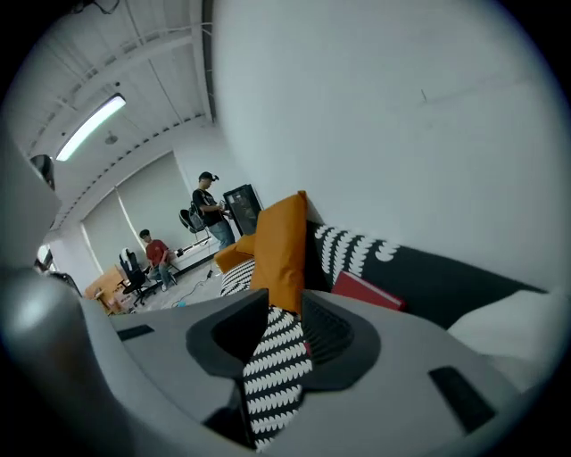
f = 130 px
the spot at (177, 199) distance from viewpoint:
230 centimeters
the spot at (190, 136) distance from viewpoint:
201 centimeters
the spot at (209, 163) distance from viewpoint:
227 centimeters
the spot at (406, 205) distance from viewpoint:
22 centimeters
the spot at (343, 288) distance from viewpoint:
31 centimeters
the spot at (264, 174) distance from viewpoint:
102 centimeters
